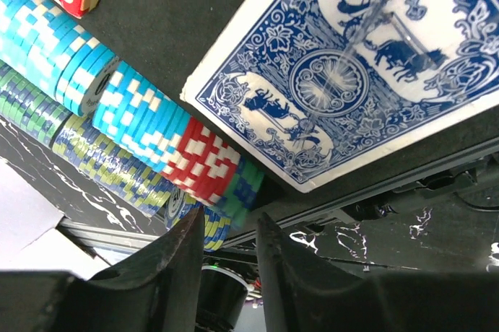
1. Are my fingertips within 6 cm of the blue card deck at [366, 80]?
no
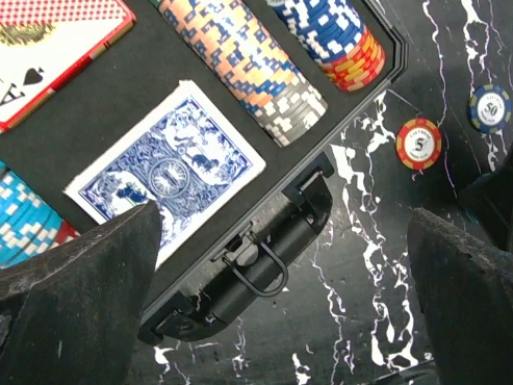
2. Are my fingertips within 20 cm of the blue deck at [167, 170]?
yes
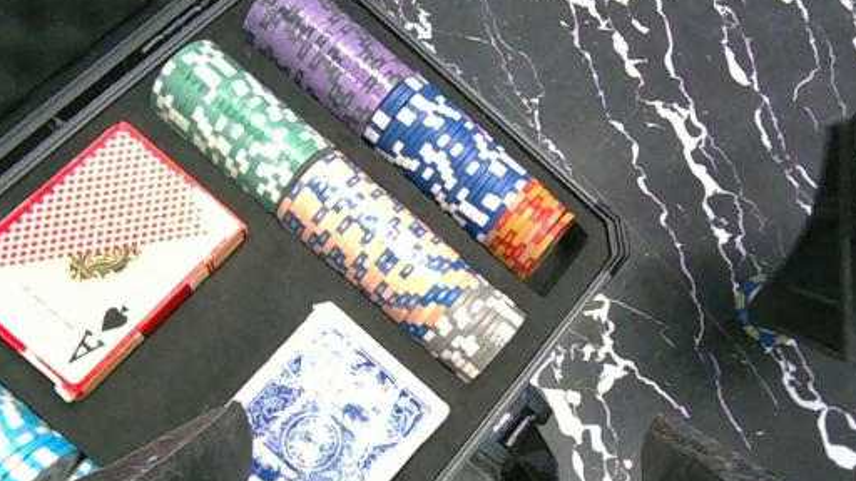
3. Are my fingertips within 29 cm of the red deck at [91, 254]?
yes
